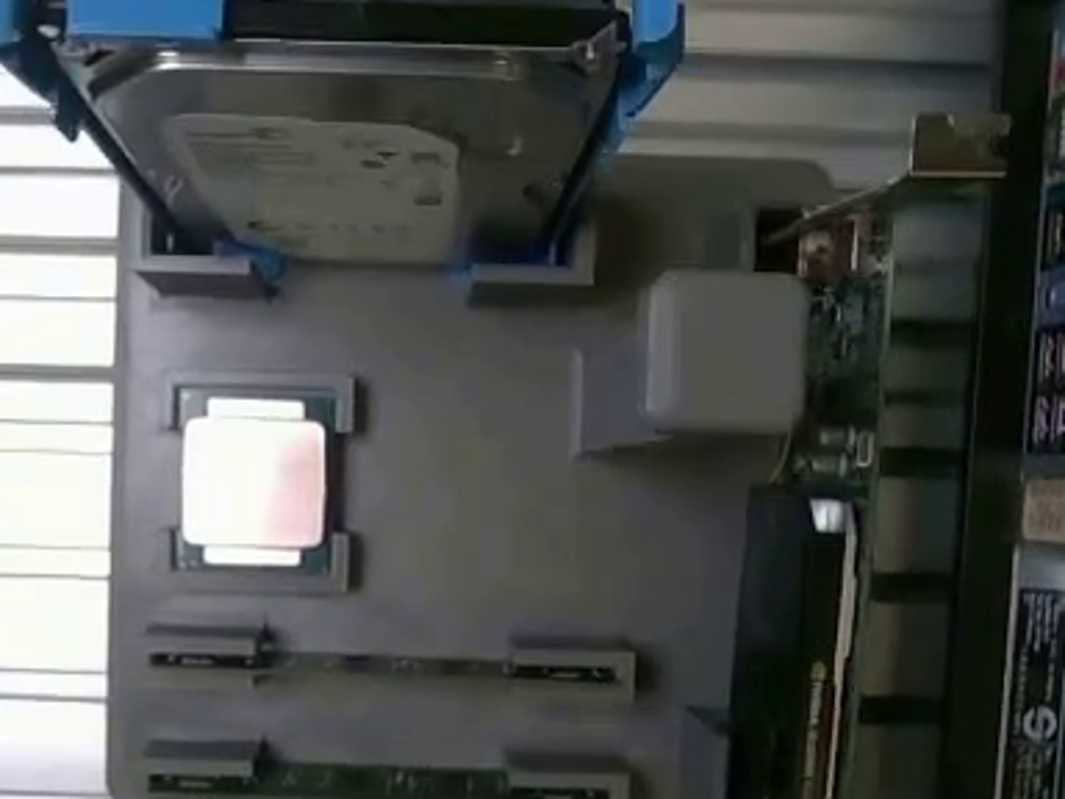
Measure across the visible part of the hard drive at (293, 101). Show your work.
Physical size ≈ 11.2 cm
Opposite edges: (36, 89), (634, 117)
Apparent size = √((634 − 36)² + (117 − 89)²) = 599 px
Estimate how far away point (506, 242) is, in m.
0.297
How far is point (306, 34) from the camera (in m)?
0.183
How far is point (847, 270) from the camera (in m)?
0.258
